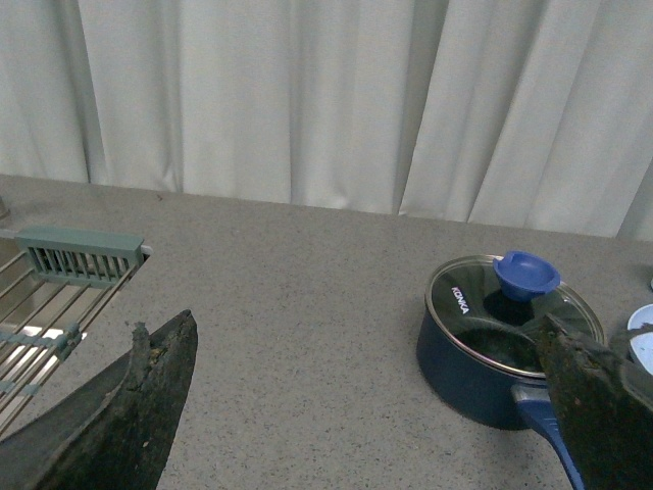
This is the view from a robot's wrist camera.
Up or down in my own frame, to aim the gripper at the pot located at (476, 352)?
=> Down
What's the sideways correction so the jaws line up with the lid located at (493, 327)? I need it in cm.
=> Right: 14.3 cm
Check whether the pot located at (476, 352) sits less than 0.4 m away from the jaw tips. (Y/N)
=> Y
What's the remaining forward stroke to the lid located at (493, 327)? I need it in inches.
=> About 8.1 in
